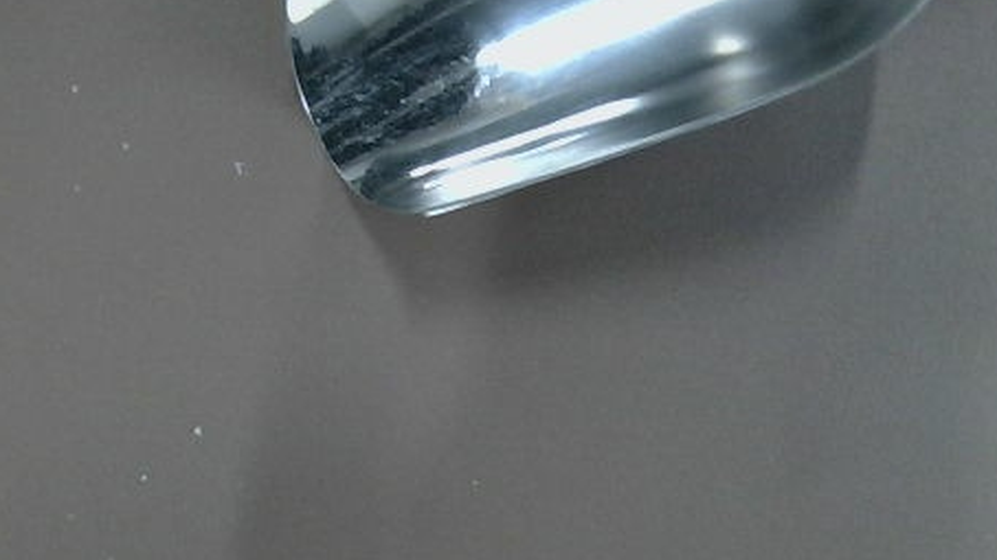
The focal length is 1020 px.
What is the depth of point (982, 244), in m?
0.233
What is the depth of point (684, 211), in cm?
23.5
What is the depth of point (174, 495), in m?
0.233
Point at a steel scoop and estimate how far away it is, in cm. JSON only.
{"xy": [508, 27], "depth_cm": 22.0}
